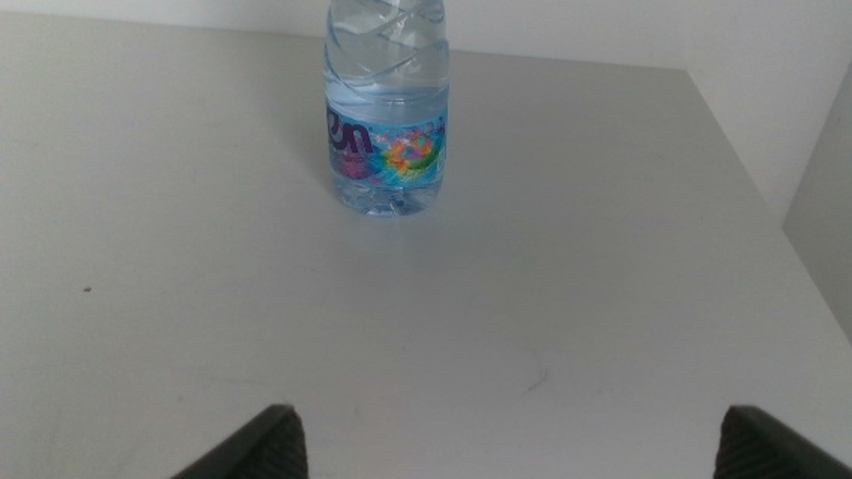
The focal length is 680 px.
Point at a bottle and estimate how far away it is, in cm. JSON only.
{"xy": [387, 45], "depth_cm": 32.4}
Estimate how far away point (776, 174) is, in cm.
66.0
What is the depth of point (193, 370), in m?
0.28
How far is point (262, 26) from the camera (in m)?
0.58
